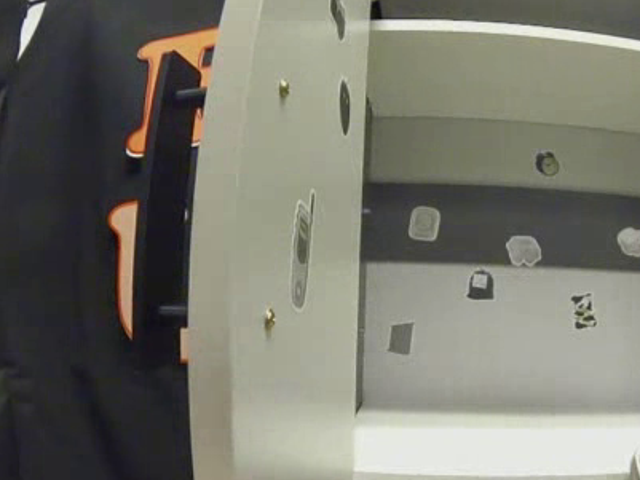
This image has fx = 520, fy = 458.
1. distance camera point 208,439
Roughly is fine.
About 5 inches.
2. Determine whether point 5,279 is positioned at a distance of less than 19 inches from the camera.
No.
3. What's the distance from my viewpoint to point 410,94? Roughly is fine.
About 22 inches.
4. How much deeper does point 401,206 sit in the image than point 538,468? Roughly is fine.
About 11 inches.
